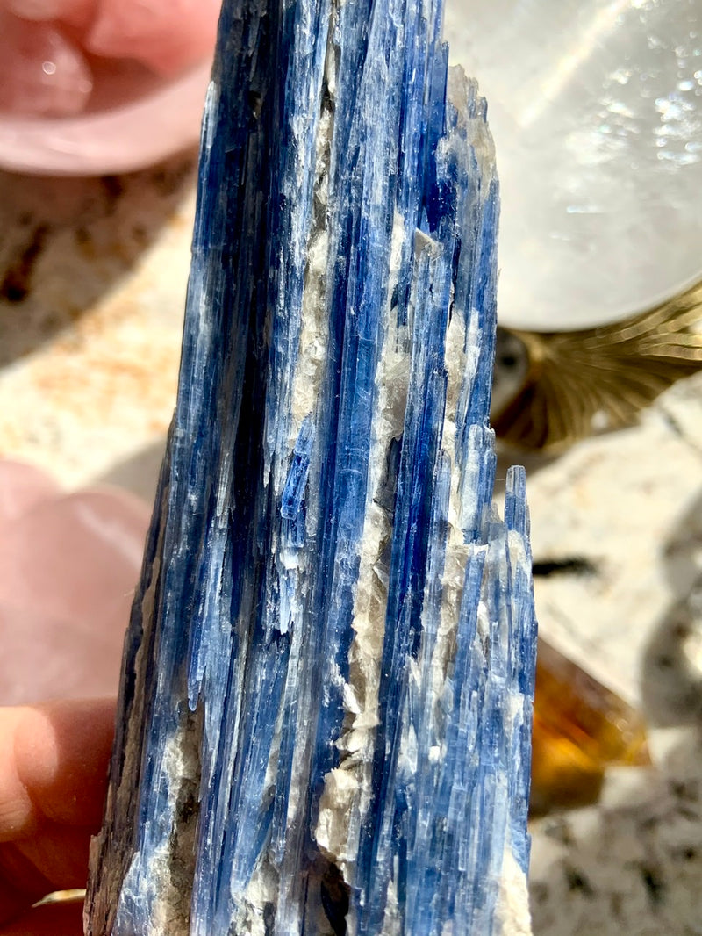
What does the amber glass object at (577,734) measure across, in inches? Approx. 1.1 in.
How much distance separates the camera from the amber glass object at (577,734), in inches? Approx. 9.7 in.
